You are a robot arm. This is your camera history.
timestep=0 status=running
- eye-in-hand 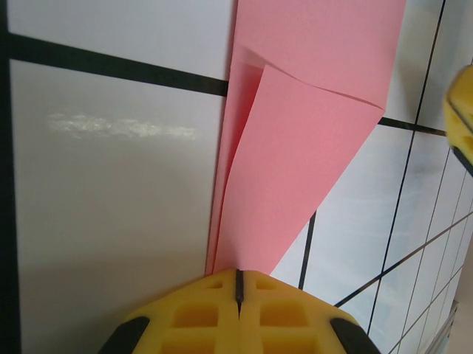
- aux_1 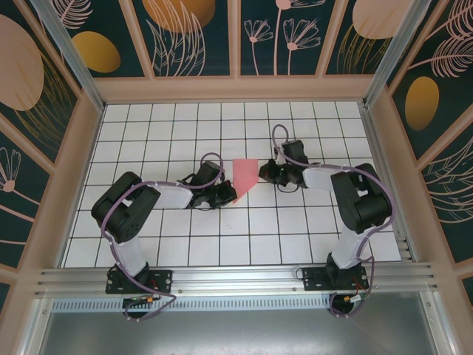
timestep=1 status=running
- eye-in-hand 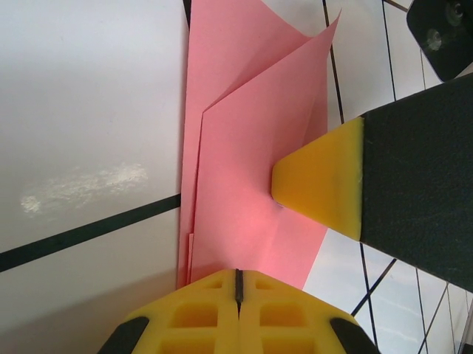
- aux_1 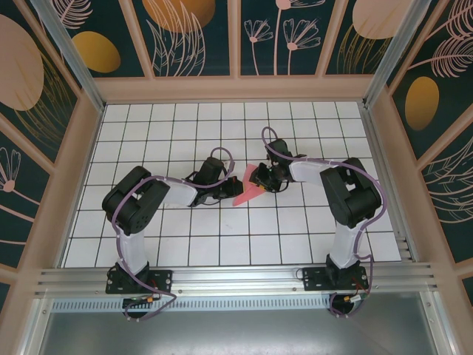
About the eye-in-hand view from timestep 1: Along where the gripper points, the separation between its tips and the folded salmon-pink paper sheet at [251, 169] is 3.8 cm.
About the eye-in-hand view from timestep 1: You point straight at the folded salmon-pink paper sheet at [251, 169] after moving 0.5 cm to the right and 2.3 cm up.
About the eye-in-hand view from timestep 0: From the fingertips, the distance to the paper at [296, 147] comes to 5.0 cm.
